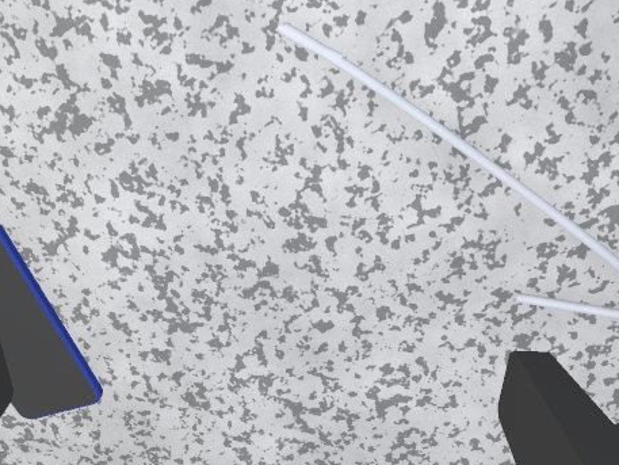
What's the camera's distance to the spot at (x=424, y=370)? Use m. Roughly 0.359 meters.
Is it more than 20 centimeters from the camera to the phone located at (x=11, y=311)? Yes
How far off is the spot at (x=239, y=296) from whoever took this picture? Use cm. 35.0 centimeters, roughly.
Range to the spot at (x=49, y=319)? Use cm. Close to 35.8 centimeters.
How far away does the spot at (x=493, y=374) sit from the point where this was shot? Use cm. Close to 35.6 centimeters.
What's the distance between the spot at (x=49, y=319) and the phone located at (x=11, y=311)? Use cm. That's roughly 2.5 centimeters.
